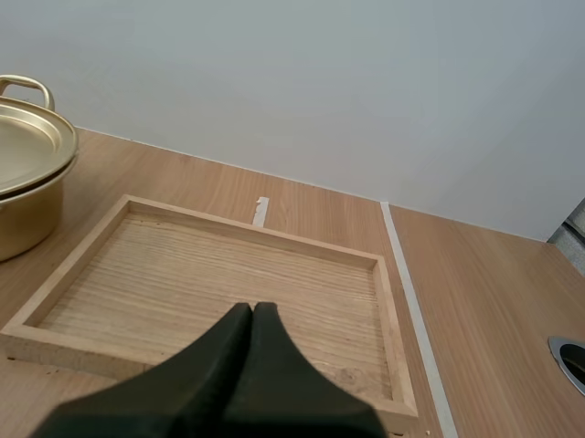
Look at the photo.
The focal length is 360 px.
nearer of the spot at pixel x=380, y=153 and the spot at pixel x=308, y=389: spot at pixel x=308, y=389
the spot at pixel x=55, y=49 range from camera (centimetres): 40.6
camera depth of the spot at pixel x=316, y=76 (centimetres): 40.7
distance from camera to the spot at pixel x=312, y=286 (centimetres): 32.2
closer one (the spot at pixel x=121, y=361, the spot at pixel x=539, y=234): spot at pixel x=121, y=361
